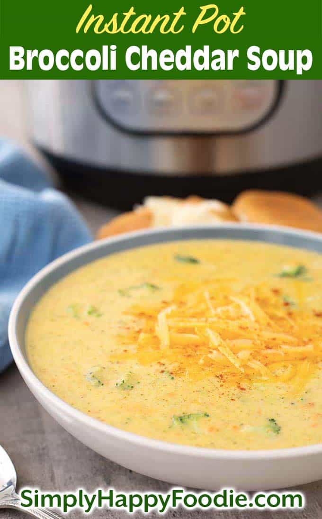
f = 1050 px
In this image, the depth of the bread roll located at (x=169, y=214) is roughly 61.5 centimeters.
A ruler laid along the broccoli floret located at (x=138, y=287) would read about 2.0 centimeters.
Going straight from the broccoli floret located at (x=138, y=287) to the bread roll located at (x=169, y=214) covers 12.4 centimeters.
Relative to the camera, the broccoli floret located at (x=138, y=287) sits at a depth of 49.9 centimeters.
